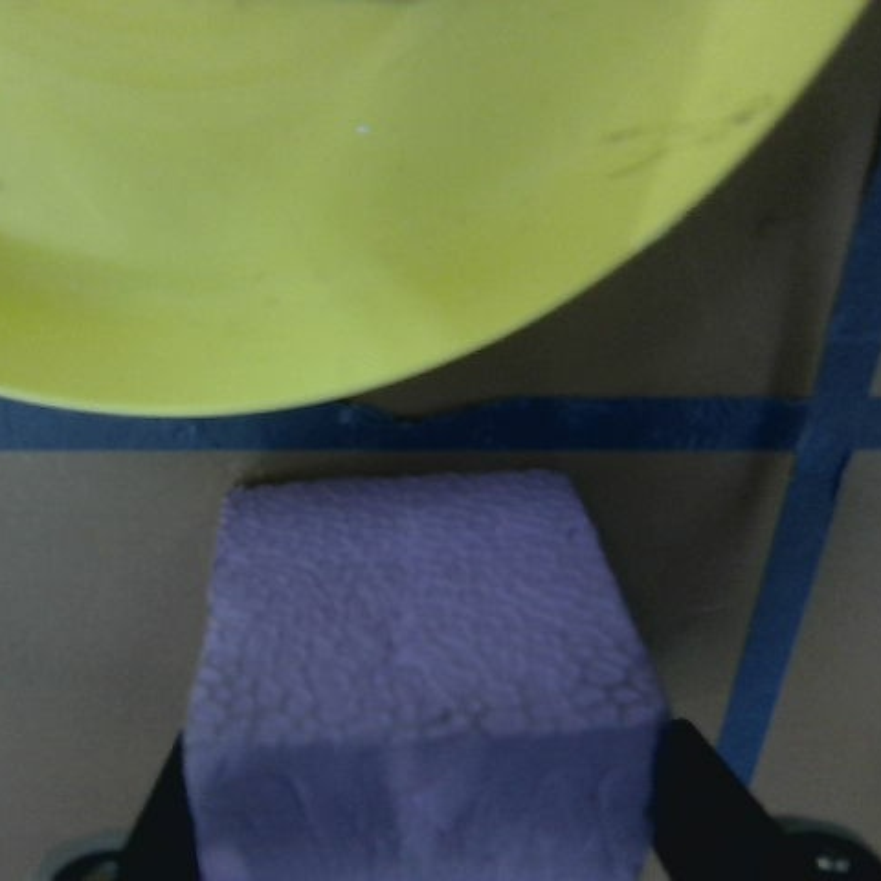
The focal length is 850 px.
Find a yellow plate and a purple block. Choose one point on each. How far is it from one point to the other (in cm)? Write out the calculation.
Yellow plate: at (149, 206), depth ≈ 12.1 cm
Purple block: at (426, 698), depth ≈ 10.0 cm
Gap in the image plane ≈ 7.4 cm
Depth gap = 12.1 − 10.0 = 2.1 cm
Total distance = √(gap in the image plane² + depth gap²) = √(7.4² + 2.1²) = 7.7 cm
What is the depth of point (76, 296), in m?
0.122
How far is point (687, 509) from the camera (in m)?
0.152
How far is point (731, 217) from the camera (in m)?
0.130
